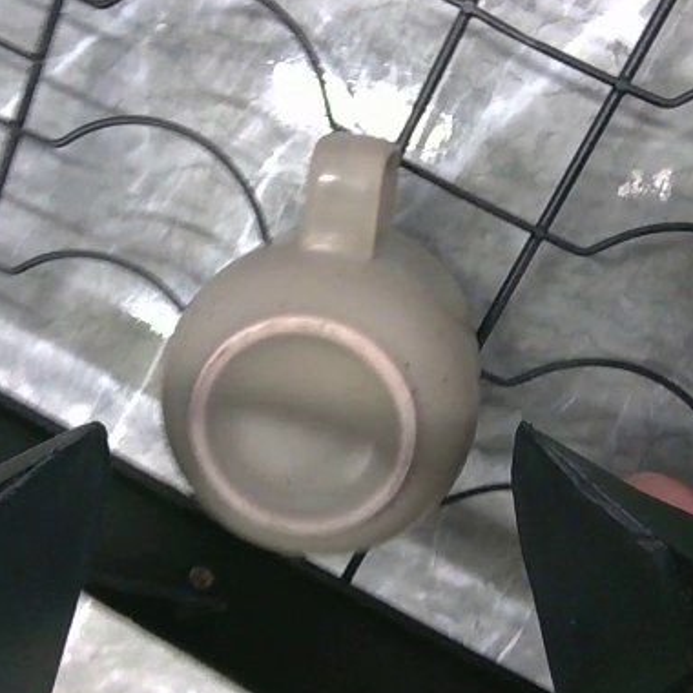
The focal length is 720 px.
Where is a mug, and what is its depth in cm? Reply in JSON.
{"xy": [323, 360], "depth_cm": 12.0}
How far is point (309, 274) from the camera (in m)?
0.121
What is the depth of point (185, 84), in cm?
19.3
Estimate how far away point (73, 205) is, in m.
0.207
